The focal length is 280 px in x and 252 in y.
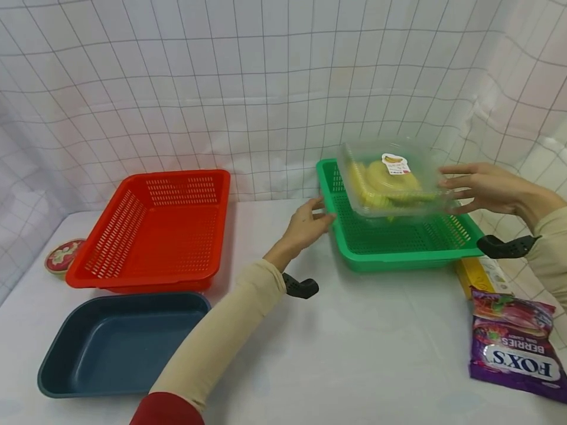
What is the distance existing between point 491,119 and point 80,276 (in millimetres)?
779

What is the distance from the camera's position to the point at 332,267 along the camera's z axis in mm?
595

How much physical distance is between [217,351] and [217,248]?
0.671 ft

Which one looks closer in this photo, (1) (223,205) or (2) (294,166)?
(1) (223,205)

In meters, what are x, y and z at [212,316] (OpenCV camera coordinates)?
(-0.092, 0.149, 0.362)

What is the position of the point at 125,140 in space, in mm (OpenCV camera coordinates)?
(-354, -179, 622)

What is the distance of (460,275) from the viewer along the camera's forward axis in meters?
0.567

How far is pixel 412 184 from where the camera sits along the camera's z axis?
21.65 inches

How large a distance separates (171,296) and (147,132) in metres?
0.394

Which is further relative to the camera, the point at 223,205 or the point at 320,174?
the point at 320,174

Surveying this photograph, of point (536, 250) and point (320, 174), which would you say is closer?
point (536, 250)

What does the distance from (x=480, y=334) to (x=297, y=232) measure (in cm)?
34.9

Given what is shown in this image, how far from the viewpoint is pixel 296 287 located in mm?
416

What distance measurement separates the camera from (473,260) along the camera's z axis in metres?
0.564

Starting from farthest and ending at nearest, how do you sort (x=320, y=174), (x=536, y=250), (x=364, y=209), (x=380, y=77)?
(x=320, y=174), (x=380, y=77), (x=364, y=209), (x=536, y=250)

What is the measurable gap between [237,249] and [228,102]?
35.0 cm

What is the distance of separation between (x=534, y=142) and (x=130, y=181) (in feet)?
2.636

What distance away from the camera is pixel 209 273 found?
46.7 cm

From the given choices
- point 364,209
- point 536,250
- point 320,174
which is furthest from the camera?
point 320,174

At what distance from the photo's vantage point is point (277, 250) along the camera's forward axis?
0.431 metres

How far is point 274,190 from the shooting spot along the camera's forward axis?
2.468ft

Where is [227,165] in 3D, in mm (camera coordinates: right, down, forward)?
(-139, -129, 695)

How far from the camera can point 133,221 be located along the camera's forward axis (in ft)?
2.177
